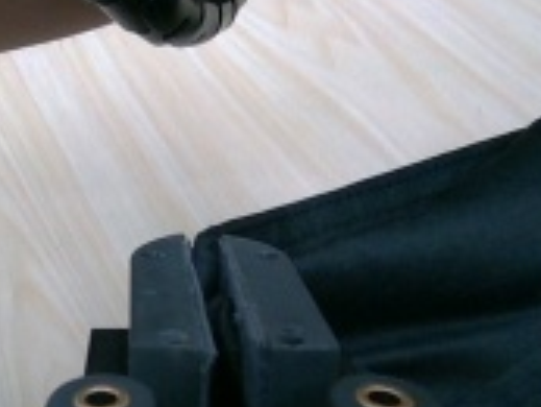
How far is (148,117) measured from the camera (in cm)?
30.1

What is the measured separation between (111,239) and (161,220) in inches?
0.82

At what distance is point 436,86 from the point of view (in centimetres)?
32.2

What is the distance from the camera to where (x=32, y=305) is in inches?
9.00

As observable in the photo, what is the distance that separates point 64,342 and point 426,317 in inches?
4.70

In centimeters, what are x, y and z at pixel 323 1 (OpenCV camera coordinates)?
(2.5, -10.4, 36.8)

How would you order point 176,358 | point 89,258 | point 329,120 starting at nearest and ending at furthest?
point 176,358, point 89,258, point 329,120

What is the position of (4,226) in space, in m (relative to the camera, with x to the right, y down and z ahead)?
(-0.104, 0.009, 0.253)

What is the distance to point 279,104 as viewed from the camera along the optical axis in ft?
1.016

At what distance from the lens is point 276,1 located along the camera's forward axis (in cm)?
36.8

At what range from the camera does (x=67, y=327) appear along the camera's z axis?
0.223 meters

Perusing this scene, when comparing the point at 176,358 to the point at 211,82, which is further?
the point at 211,82

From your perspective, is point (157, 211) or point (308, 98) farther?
point (308, 98)

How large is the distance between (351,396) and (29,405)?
0.523ft

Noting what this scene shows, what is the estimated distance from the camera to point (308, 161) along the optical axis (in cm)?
28.5

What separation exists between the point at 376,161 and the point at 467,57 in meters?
0.084

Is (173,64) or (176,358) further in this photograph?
(173,64)

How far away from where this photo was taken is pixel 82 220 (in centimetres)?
25.7

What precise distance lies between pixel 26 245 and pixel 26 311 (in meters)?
0.031

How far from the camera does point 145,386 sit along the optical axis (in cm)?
7.7

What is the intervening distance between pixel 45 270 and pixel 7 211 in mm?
36

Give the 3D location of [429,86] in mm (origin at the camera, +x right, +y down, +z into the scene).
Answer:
(68, -51, 322)

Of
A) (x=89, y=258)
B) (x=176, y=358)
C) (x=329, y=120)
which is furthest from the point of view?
(x=329, y=120)
